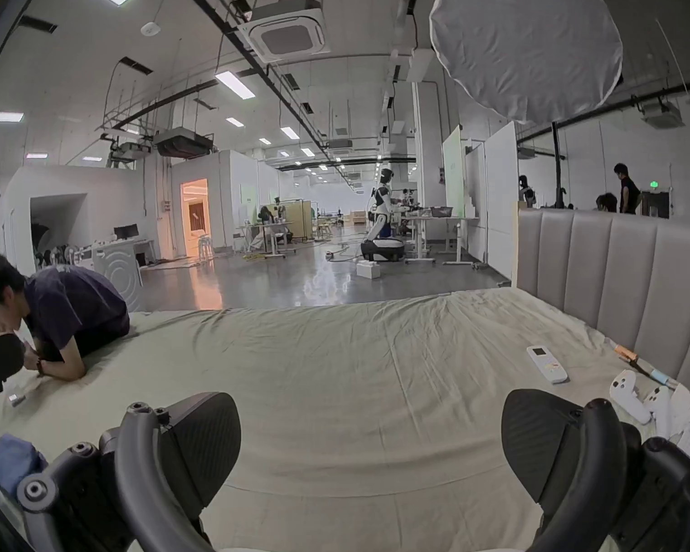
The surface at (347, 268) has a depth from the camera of 3.98 metres.
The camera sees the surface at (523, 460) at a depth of 0.06 metres.
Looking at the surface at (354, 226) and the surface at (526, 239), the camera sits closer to the surface at (526, 239).
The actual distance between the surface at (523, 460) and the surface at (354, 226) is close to 6.97 metres.
